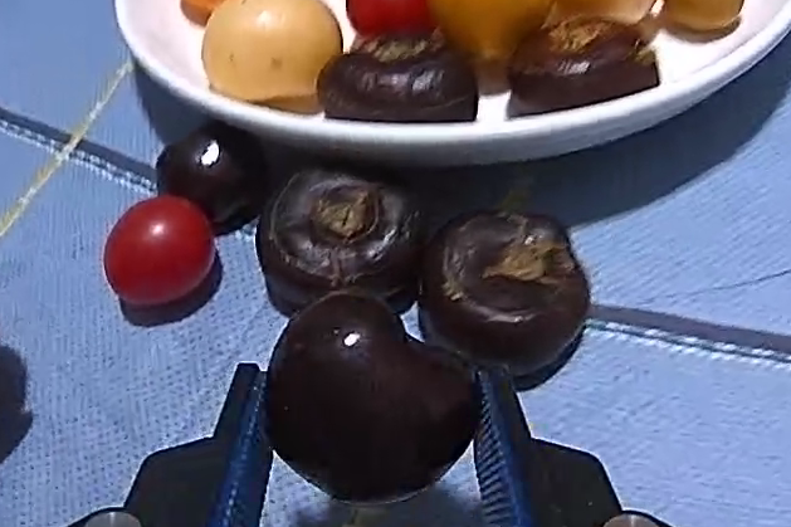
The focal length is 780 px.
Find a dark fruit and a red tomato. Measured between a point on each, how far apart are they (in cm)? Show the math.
Dark fruit: at (366, 410), depth: about 11.2 cm
Red tomato: at (156, 250), depth: about 19.3 cm
Gap in the image plane: about 5.7 cm
Depth gap = 19.3 - 11.2 = 8.1 cm
Distance = sqrt(gap in the image plane^2 + depth gap^2) = sqrt(5.7^2 + 8.1^2) = 9.9 cm
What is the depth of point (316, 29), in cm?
22.0
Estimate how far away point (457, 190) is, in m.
0.218
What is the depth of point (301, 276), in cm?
18.3
